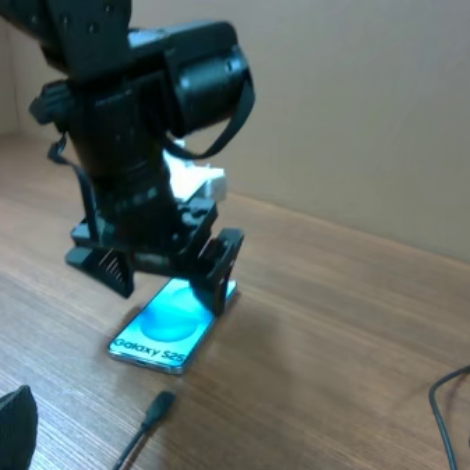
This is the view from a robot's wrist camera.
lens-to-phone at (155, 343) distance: 376 millimetres
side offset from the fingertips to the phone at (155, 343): 84 millimetres left
